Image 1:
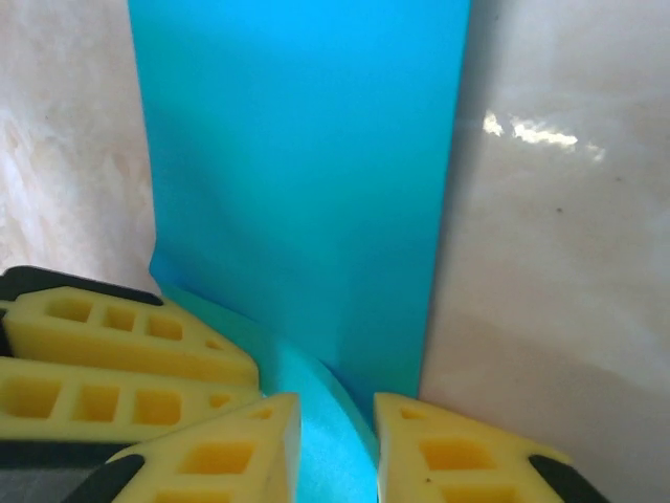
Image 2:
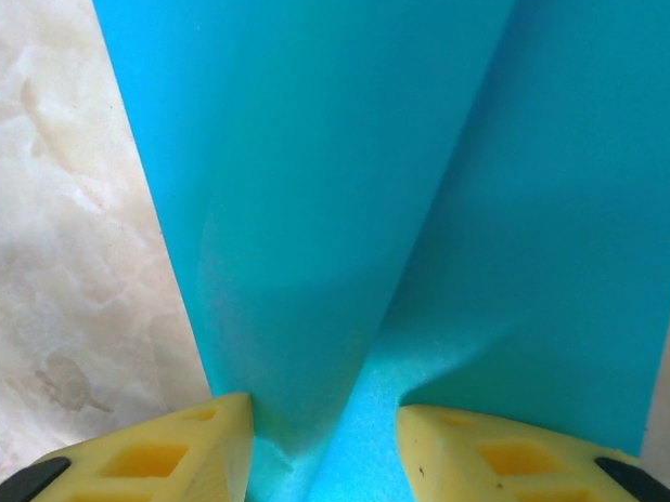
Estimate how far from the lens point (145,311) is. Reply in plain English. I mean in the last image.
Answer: 11.4 cm, roughly.
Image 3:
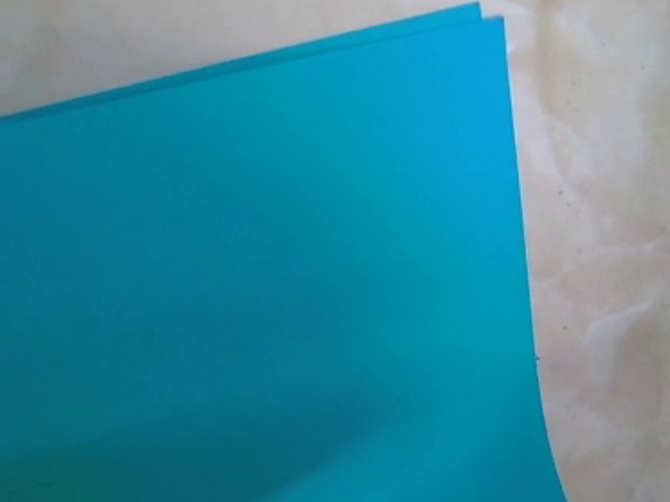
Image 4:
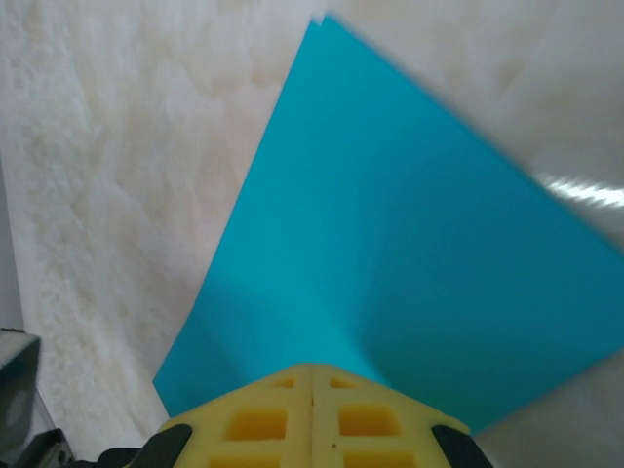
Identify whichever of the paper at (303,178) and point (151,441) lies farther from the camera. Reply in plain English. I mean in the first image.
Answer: The farther one is the paper at (303,178).
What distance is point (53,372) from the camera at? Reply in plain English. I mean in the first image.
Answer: 8.5 cm, roughly.
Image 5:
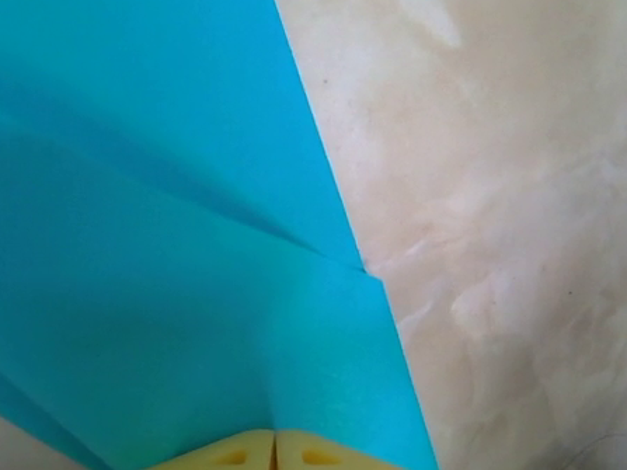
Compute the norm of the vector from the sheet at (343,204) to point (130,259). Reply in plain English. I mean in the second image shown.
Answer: My estimate is 6.5 cm.
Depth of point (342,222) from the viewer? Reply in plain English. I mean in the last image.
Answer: Roughly 9.7 cm from the viewpoint.
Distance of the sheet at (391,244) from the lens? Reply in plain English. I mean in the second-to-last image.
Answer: I'd estimate 9.3 cm.
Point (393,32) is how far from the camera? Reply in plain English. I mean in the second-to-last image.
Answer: Somewhere near 8.5 cm.
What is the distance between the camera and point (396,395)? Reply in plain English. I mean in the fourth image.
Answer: The depth is 7.3 cm.
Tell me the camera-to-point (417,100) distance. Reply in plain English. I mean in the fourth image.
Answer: It's about 8.3 cm away.
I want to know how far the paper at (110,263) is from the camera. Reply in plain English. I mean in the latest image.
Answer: It's about 7.5 cm away.
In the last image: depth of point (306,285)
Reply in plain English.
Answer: 9.4 cm, roughly.
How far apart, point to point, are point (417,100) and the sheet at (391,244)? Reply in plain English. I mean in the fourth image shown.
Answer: The distance is about 3.3 cm.
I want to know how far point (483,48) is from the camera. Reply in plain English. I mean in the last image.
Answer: 11.0 cm, roughly.
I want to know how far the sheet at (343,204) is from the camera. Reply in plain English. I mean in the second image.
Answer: Roughly 7.0 cm from the viewpoint.
